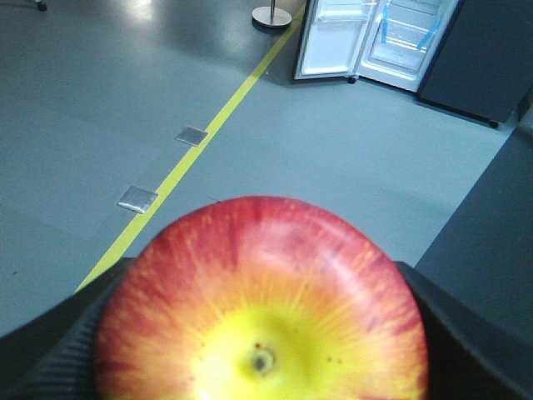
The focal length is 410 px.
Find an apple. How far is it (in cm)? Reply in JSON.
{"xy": [262, 308], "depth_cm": 8.6}
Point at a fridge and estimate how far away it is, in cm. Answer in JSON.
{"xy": [404, 37], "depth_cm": 226.1}
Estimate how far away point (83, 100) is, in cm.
202.7
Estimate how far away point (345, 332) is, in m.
0.085
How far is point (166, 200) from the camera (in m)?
1.653
